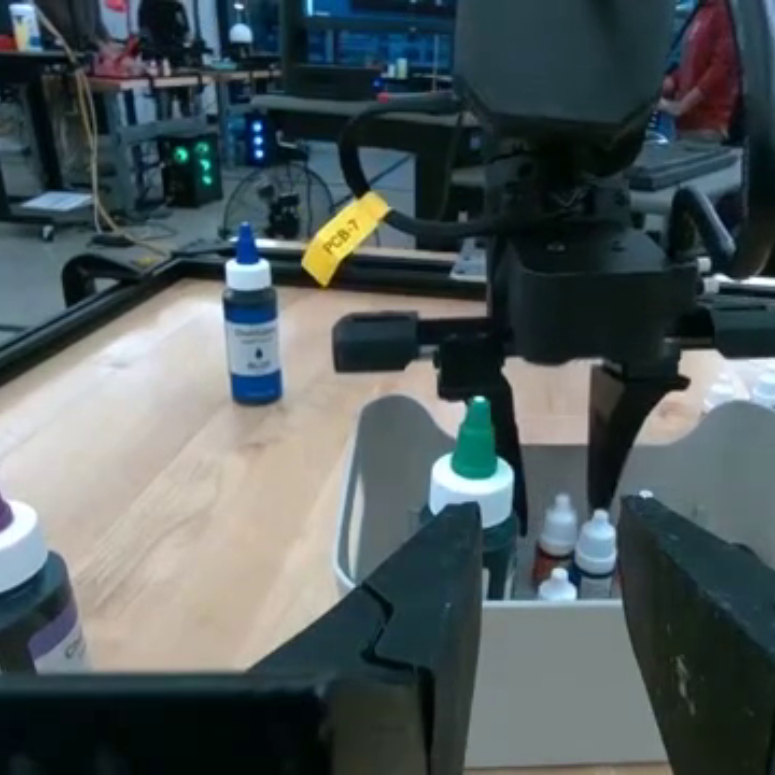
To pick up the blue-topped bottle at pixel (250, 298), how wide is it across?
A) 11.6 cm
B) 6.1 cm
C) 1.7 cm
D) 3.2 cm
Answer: D) 3.2 cm
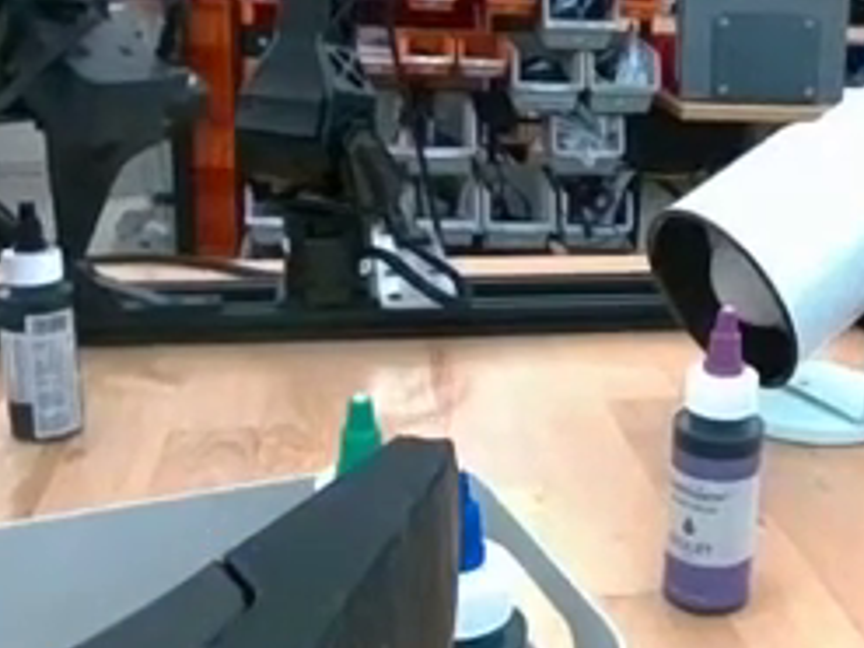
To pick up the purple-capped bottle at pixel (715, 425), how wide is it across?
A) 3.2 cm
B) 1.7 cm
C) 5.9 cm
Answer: A) 3.2 cm
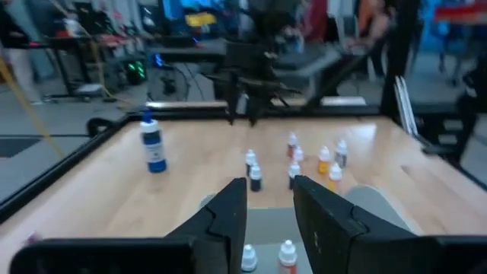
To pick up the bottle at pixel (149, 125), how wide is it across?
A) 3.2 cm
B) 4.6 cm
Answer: A) 3.2 cm
